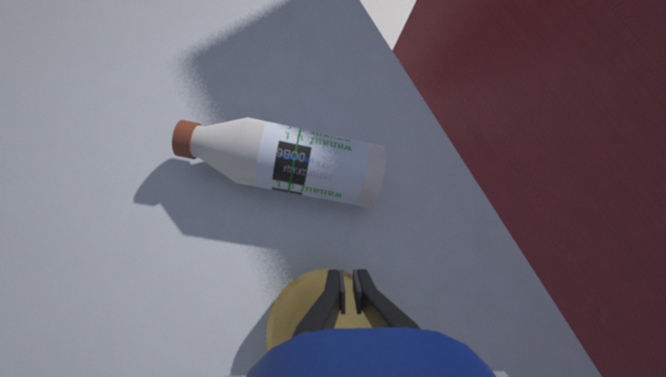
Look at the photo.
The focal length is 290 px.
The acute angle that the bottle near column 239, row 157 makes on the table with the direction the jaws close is 9°.
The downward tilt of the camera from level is 68°.
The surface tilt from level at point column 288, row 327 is 0°.
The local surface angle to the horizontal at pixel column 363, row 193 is 58°.
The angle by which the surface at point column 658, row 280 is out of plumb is 0°.
